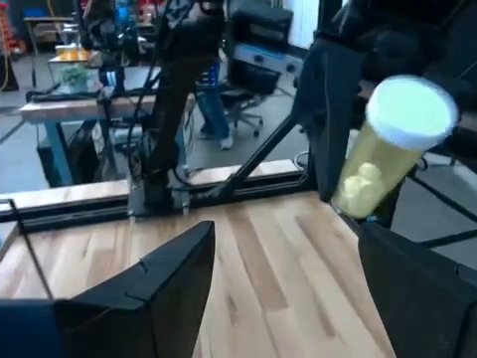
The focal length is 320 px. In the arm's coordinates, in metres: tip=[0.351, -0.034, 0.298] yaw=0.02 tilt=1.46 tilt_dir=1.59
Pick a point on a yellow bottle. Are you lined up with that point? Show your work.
Yellow bottle: pixel (411, 108)
Where the gripper would land if lowered straight down: below the picture
Offset right in the picture ≈ 0.041 m
Offset up in the picture ≈ 0.021 m
Picture right, in the arm's axes = (cos(yaw), sin(yaw)) = (cos(0.02), sin(0.02)) = (1.000, 0.020)
Picture up, in the arm's axes = (-sin(yaw), cos(yaw)) = (-0.020, 1.000)
Move = offset right · picture right + offset up · picture up = 0.041 · (1.000, 0.020) + 0.021 · (-0.020, 1.000) = (0.041, 0.022) m
Target = tip + move = (0.351, -0.034) + (0.041, 0.022) = (0.392, -0.012) m
Distance to move = √(0.041² + 0.022²) = 0.047 m
Lined up (within 0.02 m)? 0.047 ≥ 0.02, so no
